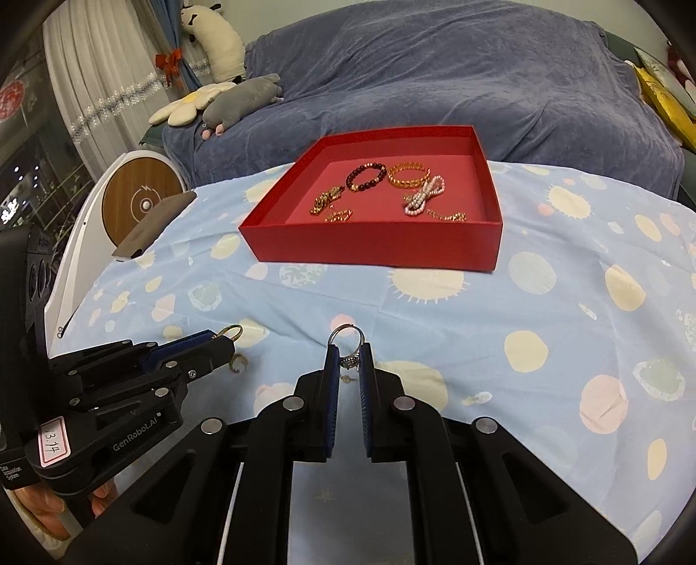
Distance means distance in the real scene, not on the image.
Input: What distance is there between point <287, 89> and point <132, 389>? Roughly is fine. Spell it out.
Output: Sixty inches
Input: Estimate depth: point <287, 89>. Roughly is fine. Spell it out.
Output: Forty-four inches
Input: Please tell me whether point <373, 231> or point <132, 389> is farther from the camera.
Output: Point <373, 231>
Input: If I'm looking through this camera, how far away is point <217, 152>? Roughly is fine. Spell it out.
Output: Thirty-eight inches
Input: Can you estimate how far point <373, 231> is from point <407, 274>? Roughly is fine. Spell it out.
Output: Two inches
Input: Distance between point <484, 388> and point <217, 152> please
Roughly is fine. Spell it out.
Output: Forty-eight inches
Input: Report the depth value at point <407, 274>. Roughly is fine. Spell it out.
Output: Nine inches
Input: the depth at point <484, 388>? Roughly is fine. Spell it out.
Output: Six inches
